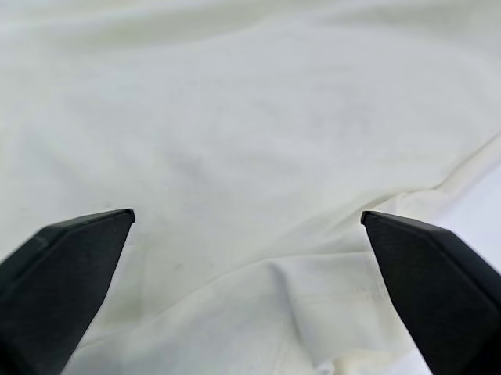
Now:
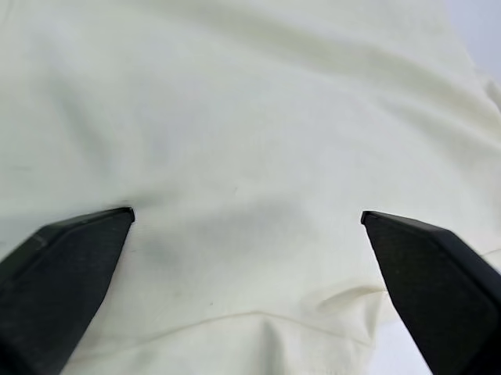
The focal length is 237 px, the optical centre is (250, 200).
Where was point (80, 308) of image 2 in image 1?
on the gripper
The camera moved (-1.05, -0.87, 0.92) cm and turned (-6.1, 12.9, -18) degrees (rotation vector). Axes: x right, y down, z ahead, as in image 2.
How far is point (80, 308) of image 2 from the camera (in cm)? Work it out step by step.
Match in image 1: it moves with the camera, so can't triangulate
Estimated depth: about 6.9 cm
